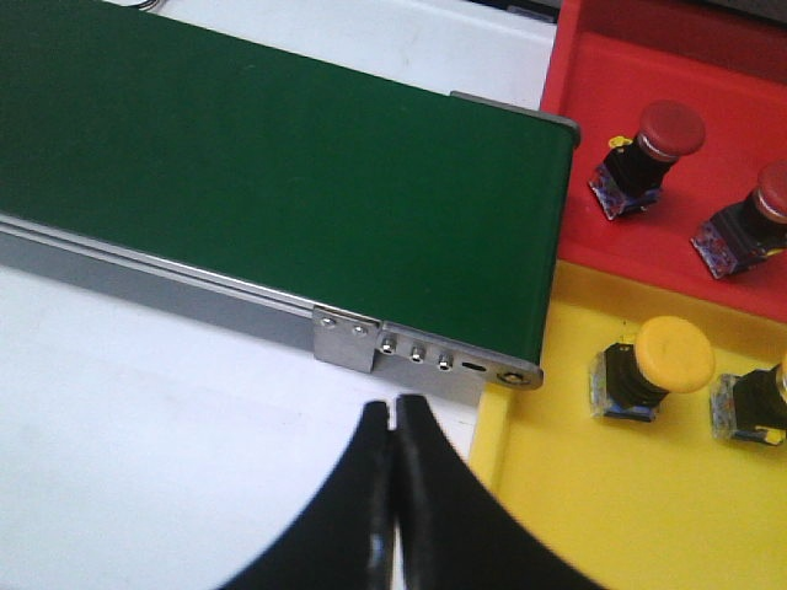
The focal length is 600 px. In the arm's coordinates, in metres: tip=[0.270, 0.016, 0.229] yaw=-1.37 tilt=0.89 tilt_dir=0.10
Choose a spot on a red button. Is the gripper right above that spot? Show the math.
Red button: at (670, 125)
Spot straight below the gripper: (355, 564)
Gap right in the image ≈ 0.171 m
Gap up in the image ≈ 0.216 m
Image right, in the arm's axes = (cos(yaw), sin(yaw)) = (cos(-1.37), sin(-1.37)) = (0.199, -0.980)
Image up, in the arm's axes = (-sin(yaw), cos(yaw)) = (0.980, 0.199)
Move = gap right * image right + gap up * image up = 0.171 * (0.199, -0.980) + 0.216 * (0.980, 0.199) = (0.246, -0.125) m
New position = tip + move = (0.270, 0.016) + (0.246, -0.125) = (0.516, -0.109) m
Length of the move = sqrt(0.246^2 + (-0.125)^2) = 0.276 m
Lined up (within 0.02 m)? 0.276 >= 0.02, so no
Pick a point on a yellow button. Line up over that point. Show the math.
Yellow button: at (673, 353)
Spot straight below the gripper: (355, 564)
Gap right in the image ≈ 0.143 m
Gap up in the image ≈ 0.082 m
Image right, in the arm's axes = (cos(yaw), sin(yaw)) = (cos(-1.37), sin(-1.37)) = (0.199, -0.980)
Image up, in the arm's axes = (-sin(yaw), cos(yaw)) = (0.980, 0.199)
Move = gap right * image right + gap up * image up = 0.143 * (0.199, -0.980) + 0.082 * (0.980, 0.199) = (0.109, -0.124) m
New position = tip + move = (0.270, 0.016) + (0.109, -0.124) = (0.379, -0.108) m
Length of the move = sqrt(0.109^2 + (-0.124)^2) = 0.165 m
Lined up before the move (within 0.02 m)? 0.165 >= 0.02, so no
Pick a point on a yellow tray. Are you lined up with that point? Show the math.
Yellow tray: at (657, 504)
Spot straight below the gripper: (355, 564)
Gap right in the image ≈ 0.159 m
Gap up in the image ≈ 0.028 m
Image right, in the arm's axes = (cos(yaw), sin(yaw)) = (cos(-1.37), sin(-1.37)) = (0.199, -0.980)
Image up, in the arm's axes = (-sin(yaw), cos(yaw)) = (0.980, 0.199)
Move = gap right * image right + gap up * image up = 0.159 * (0.199, -0.980) + 0.028 * (0.980, 0.199) = (0.059, -0.150) m
New position = tip + move = (0.270, 0.016) + (0.059, -0.150) = (0.329, -0.134) m
Length of the move = sqrt(0.059^2 + (-0.150)^2) = 0.161 m
Lined up (within 0.02 m)? 0.161 >= 0.02, so no
